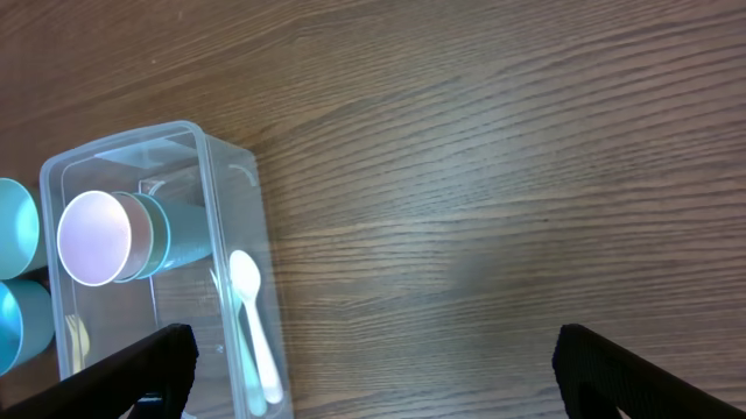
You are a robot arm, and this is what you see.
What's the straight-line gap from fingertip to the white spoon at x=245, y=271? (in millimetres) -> 335 mm.
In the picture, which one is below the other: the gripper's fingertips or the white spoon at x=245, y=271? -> The gripper's fingertips.
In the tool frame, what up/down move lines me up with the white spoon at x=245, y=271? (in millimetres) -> Down 157 mm.
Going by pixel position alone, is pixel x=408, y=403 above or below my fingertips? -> Below.
